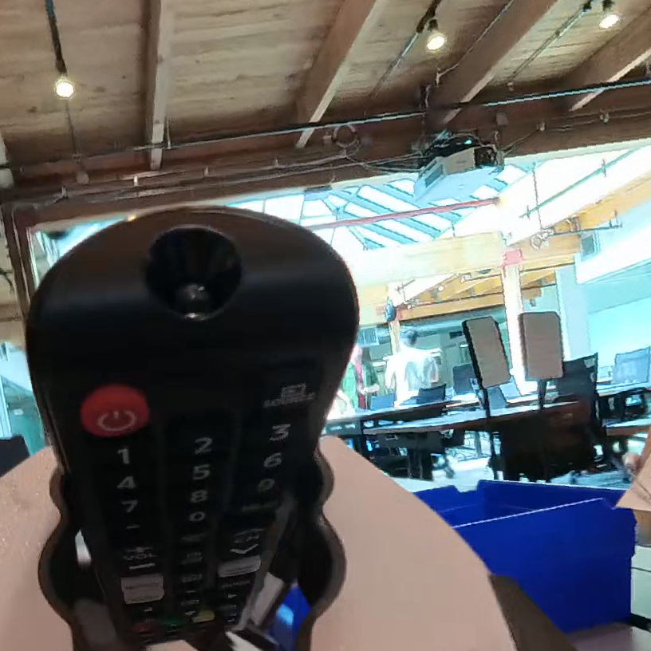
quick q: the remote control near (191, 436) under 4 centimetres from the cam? no
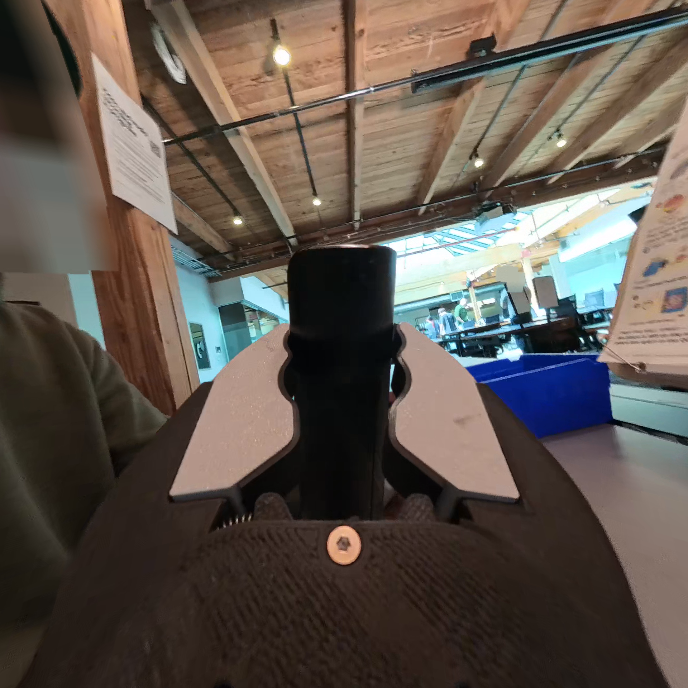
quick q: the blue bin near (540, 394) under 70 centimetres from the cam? yes
